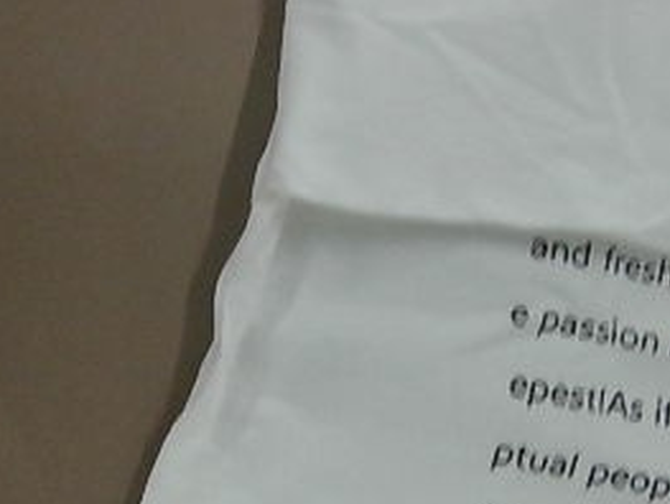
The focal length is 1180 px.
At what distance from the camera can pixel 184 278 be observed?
14.15 inches

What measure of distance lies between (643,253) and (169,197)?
149mm

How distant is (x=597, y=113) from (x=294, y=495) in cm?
15.2

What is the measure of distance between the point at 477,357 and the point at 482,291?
2.1 cm

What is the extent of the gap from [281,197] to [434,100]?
56mm

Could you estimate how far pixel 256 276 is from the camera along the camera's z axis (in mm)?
363

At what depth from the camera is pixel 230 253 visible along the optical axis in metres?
0.362

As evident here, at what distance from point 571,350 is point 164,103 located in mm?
147

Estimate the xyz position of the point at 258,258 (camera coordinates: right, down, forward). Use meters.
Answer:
(-0.023, 0.002, 0.363)

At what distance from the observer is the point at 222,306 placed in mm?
361

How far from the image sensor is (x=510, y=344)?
0.369 metres

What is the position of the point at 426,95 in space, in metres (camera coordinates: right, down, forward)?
(0.028, -0.049, 0.368)

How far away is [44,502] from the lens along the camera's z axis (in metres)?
0.353

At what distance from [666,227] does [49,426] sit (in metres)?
0.200

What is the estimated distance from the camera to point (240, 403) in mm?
361

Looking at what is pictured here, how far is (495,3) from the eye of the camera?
371 millimetres

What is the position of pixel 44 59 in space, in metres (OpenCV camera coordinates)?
(-0.086, -0.057, 0.349)

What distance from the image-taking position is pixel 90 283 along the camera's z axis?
35.4 centimetres
